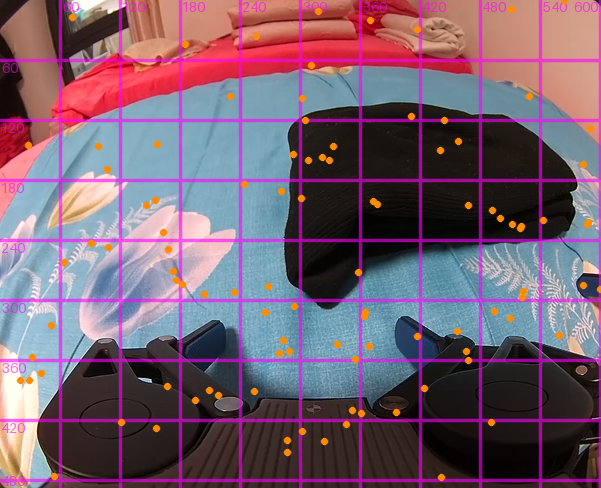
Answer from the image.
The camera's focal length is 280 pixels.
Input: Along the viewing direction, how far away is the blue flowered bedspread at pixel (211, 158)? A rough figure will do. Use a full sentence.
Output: The camera's distance to the blue flowered bedspread at pixel (211, 158) comes out to 29 centimetres.
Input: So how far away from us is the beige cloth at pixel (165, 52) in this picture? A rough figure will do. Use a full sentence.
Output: The estimated depth of the beige cloth at pixel (165, 52) from the camera is 83 centimetres.
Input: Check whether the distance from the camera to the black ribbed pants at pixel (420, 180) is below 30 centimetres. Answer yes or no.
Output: Yes
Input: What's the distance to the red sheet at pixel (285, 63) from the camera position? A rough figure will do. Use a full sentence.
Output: The range from the camera to the red sheet at pixel (285, 63) is 79 centimetres.
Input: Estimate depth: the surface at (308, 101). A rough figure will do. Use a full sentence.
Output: From where the picture was taken, the surface at (308, 101) is about 38 centimetres away.
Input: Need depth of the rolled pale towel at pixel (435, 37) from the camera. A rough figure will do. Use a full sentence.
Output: The rolled pale towel at pixel (435, 37) lies at roughly 74 centimetres from the camera.
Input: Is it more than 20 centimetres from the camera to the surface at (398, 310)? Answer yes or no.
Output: No
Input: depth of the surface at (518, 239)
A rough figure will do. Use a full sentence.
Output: The z-distance from the camera to the surface at (518, 239) is 18 centimetres.
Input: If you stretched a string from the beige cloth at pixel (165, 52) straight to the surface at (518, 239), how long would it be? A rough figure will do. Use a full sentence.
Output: A straight line from the beige cloth at pixel (165, 52) to the surface at (518, 239) would be 131 centimetres long.
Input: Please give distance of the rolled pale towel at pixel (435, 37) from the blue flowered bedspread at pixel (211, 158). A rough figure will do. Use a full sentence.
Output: The blue flowered bedspread at pixel (211, 158) lies at a distance from the rolled pale towel at pixel (435, 37) of about 102 centimetres.
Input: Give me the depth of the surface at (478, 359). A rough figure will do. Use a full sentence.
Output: The range from the camera to the surface at (478, 359) is 8 centimetres.
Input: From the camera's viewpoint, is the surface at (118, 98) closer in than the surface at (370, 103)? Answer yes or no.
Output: No
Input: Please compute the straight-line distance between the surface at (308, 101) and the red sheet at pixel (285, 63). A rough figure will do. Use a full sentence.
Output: The red sheet at pixel (285, 63) lies at a distance from the surface at (308, 101) of about 59 centimetres.
